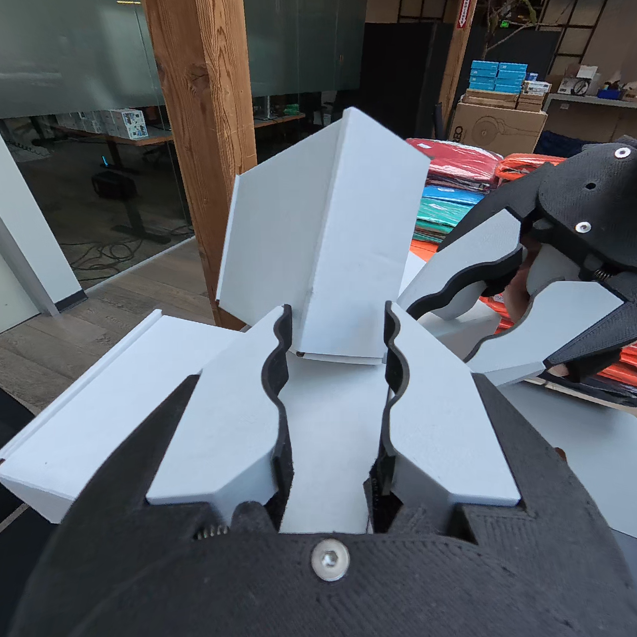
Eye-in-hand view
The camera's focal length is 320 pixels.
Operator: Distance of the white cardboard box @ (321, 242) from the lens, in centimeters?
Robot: 13.9cm
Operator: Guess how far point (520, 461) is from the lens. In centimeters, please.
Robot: 6.4cm
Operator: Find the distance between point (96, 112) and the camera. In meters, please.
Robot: 2.222m
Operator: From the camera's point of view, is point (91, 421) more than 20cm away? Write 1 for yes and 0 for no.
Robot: 0
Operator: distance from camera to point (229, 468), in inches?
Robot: 2.7in
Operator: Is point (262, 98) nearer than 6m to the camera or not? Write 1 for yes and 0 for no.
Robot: 1
